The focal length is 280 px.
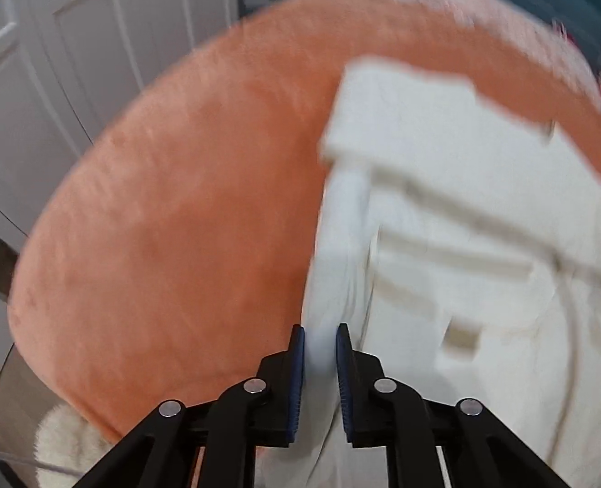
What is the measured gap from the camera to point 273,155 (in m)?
0.260

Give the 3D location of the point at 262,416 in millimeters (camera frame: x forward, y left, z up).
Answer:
(66, 11, -47)

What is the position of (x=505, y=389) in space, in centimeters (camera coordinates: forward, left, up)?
(12.4, -12.9, -9.1)

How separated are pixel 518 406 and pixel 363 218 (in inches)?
6.66

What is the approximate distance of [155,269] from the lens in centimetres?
19.5

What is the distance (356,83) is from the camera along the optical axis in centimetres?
26.7

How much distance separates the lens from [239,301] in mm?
187

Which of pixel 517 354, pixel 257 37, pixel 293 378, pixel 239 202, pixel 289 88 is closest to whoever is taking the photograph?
pixel 293 378

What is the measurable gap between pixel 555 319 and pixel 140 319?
0.320 meters

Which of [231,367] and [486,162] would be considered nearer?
[231,367]

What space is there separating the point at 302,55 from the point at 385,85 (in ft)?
0.626

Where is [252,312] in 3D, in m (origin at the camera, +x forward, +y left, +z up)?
(0.184, 0.033, -0.046)

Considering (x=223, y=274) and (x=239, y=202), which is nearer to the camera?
(x=223, y=274)

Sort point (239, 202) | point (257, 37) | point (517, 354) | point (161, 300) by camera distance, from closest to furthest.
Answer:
1. point (517, 354)
2. point (161, 300)
3. point (239, 202)
4. point (257, 37)

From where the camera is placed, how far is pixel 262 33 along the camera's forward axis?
0.445 meters

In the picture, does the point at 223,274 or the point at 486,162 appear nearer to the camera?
the point at 223,274

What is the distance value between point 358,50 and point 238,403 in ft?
1.788

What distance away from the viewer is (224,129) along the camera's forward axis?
0.279m

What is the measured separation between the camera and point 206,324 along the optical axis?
177 mm

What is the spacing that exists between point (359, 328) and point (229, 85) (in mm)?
347

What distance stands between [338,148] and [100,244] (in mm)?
223

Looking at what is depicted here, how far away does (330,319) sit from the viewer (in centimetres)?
13.9

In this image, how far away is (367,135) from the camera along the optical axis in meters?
0.221
